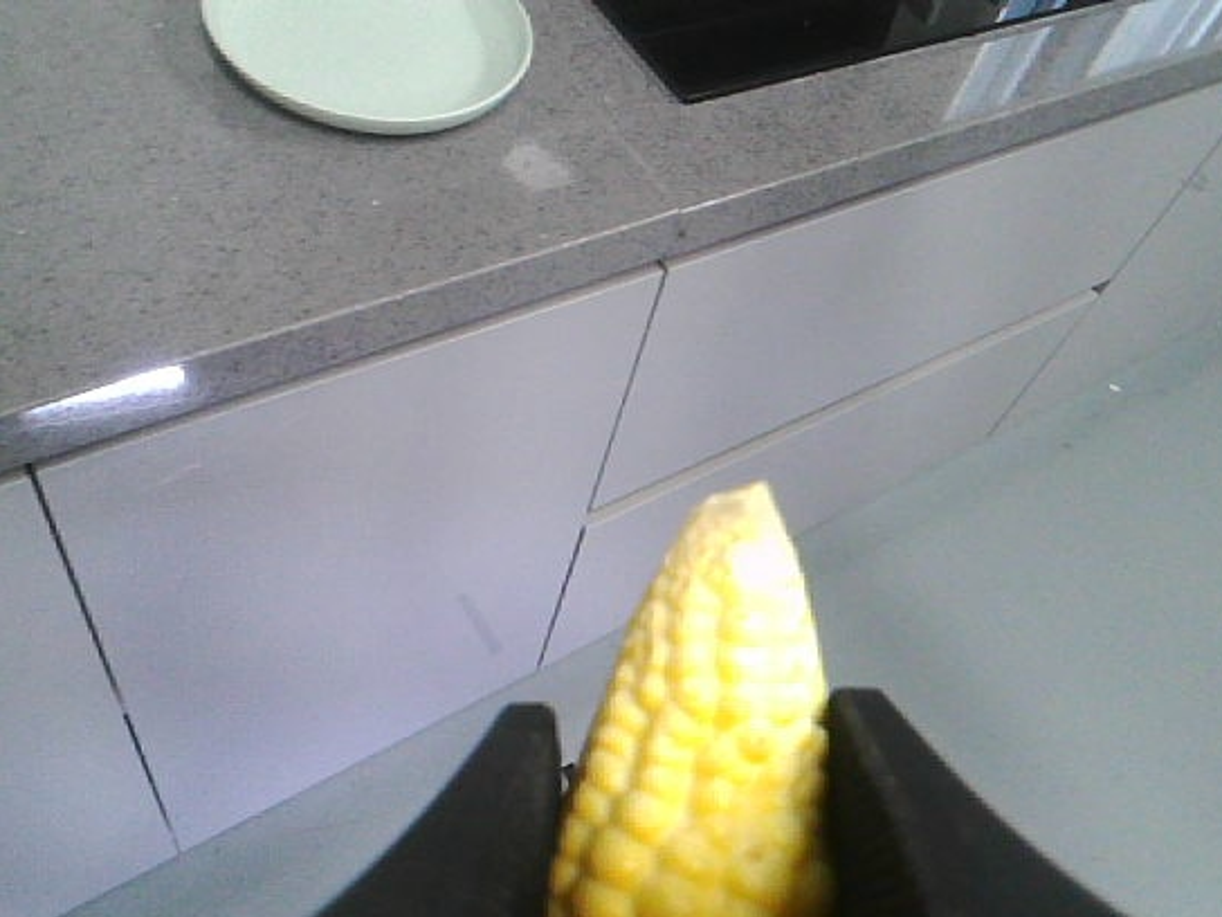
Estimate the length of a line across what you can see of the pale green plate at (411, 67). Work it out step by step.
Physical size: about 17.2 cm
Opposite edges: (236, 67), (526, 67)
Apparent size = 526 - 236 = 290 px
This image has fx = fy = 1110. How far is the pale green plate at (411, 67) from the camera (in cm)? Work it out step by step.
Depth = focal length * physical size / apparent size = 1110 * 17.2 / 290 = 65.8 cm
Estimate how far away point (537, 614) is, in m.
1.185
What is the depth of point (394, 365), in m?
0.668
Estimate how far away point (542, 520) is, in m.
0.992
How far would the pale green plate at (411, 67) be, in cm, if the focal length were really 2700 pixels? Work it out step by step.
Depth = focal length * physical size / apparent size = 2700 * 17.2 / 290 = 160.1 cm
